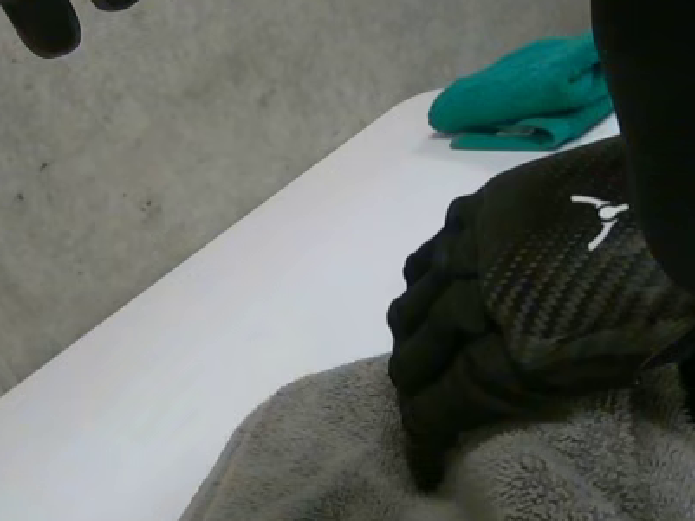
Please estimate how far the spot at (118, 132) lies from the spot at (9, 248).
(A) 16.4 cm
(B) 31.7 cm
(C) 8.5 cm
A

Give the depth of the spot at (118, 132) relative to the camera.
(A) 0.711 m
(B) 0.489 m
A

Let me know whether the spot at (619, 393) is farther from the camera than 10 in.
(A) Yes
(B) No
B

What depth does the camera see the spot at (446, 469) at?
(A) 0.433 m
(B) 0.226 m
B

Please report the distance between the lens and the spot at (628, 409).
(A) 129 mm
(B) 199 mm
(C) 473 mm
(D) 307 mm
B

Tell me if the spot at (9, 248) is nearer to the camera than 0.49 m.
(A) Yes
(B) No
B

